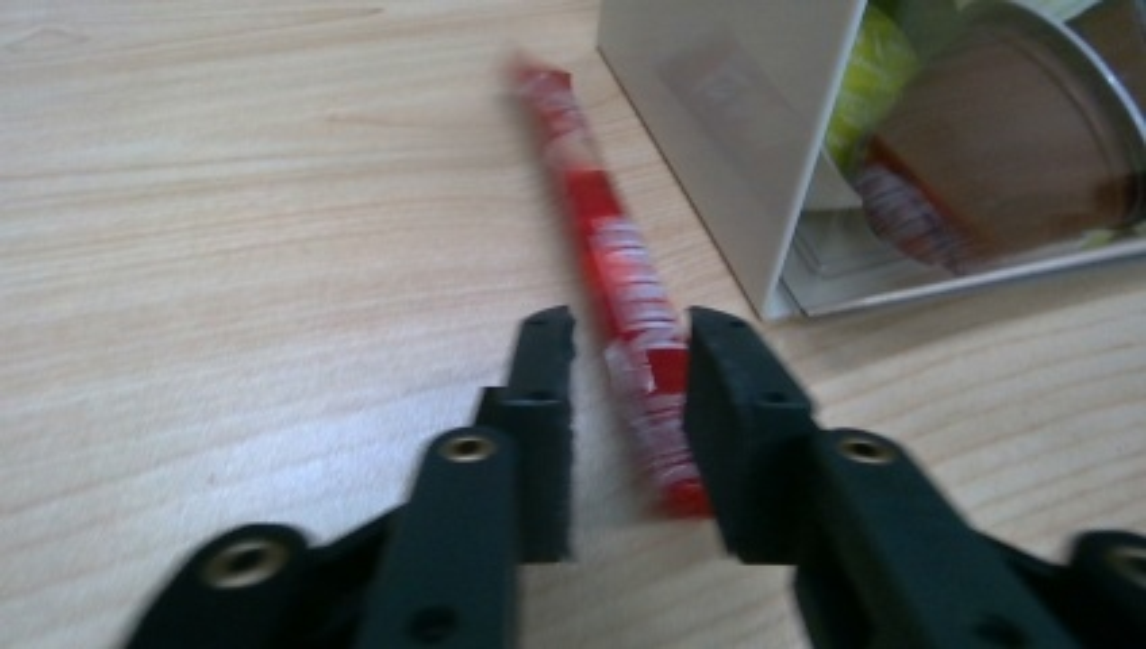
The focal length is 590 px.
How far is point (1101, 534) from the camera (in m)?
0.058
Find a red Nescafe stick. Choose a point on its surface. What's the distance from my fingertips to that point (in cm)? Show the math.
Where the fingertips would meet: at (626, 358), depth ≈ 11.2 cm
Red Nescafe stick: at (647, 352), depth ≈ 11.8 cm
Forward = object depth - fingertip depth = 11.8 - 11.2 = 0.6 cm
Right of the fingertips ≈ 0.5 cm
Down from the fingertips ≈ -0.1 cm
Straight-line distance = √(forward² + right² + down²) = √(0.6² + 0.5² + (-0.1)²) = 0.8 cm
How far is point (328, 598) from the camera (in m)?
0.062
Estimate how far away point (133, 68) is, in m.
0.178
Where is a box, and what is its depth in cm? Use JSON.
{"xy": [901, 139], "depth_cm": 11.4}
